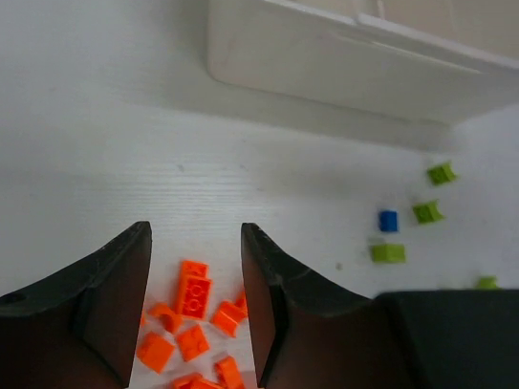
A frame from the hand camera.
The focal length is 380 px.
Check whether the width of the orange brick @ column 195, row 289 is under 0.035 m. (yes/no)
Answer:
Yes.
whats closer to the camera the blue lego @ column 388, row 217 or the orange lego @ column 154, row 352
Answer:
The orange lego is nearer.
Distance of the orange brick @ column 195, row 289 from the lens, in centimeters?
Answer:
Estimated at 21.5 cm.
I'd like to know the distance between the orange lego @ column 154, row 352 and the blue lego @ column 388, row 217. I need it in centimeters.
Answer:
They're about 19.5 cm apart.
